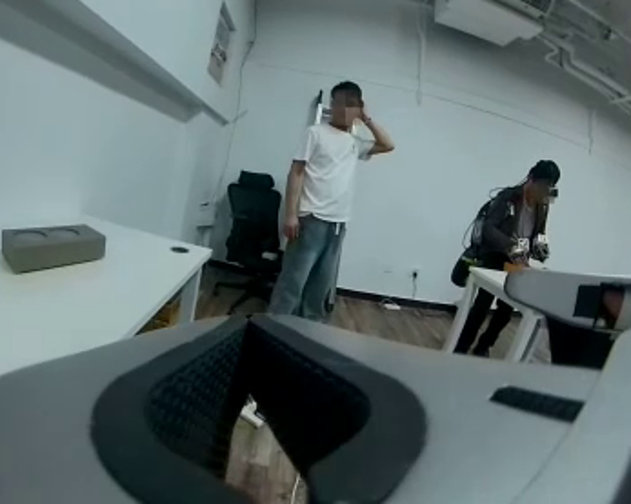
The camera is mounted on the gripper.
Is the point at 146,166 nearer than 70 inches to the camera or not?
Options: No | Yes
Yes

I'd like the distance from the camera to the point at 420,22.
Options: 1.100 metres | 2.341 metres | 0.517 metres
2.341 metres

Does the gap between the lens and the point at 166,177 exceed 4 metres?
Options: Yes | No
No

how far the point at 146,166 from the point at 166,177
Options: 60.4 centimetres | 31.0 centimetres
31.0 centimetres

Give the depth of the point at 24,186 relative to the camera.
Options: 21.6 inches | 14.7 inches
21.6 inches

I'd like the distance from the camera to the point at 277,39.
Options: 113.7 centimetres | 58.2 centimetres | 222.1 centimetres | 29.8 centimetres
222.1 centimetres

